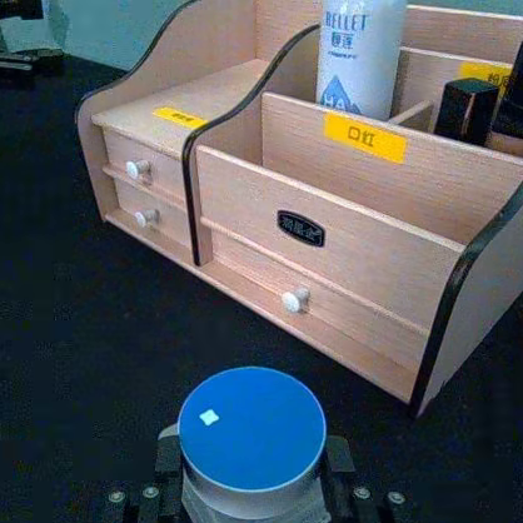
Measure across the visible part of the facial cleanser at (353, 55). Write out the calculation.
Real size ≈ 4.2 cm
Edge pixels: (320, 52), (397, 60)
Size in pixels = √((397 − 320)² + (60 − 52)²) = 77 px
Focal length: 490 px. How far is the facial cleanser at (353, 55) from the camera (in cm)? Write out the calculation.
Distance from the camera = focal length × real size ÷ size in pixels = 490 × 4.2 ÷ 77 = 26.7 cm
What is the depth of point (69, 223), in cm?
39.4
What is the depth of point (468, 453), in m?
0.223
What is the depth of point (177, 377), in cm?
26.8
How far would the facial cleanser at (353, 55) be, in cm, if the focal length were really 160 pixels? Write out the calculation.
Distance from the camera = focal length × real size ÷ size in pixels = 160 × 4.2 ÷ 77 = 8.7 cm
